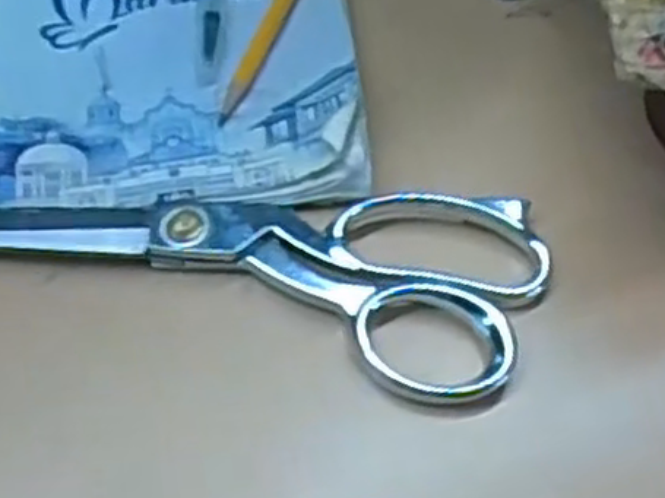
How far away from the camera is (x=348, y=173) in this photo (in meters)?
0.367

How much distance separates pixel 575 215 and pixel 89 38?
0.200m

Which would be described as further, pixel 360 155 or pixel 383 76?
pixel 383 76

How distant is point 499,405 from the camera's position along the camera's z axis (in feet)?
1.104

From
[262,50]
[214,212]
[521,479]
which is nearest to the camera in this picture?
[521,479]

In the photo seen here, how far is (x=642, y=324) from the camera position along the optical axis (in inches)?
14.06

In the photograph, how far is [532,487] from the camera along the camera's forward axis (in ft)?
1.052

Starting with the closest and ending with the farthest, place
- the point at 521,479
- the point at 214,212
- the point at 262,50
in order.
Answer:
the point at 521,479
the point at 214,212
the point at 262,50

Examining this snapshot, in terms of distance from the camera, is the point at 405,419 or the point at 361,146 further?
the point at 361,146

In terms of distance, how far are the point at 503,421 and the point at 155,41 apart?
20.1 cm

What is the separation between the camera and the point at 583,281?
1.198ft

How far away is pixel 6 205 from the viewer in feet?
1.202

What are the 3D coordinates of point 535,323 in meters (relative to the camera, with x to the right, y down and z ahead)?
(0.068, 0.025, 0.354)

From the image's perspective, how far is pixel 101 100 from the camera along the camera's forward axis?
398 mm

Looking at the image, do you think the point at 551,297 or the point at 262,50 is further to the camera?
the point at 262,50

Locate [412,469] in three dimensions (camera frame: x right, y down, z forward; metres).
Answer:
(0.025, 0.068, 0.323)

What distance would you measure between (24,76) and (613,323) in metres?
0.235

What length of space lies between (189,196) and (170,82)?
0.189ft

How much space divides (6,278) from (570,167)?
20.8 centimetres

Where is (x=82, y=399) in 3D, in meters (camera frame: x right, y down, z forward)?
(-0.083, 0.050, 0.343)

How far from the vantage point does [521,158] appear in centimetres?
39.8

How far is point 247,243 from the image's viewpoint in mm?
353

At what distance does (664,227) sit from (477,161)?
71 millimetres
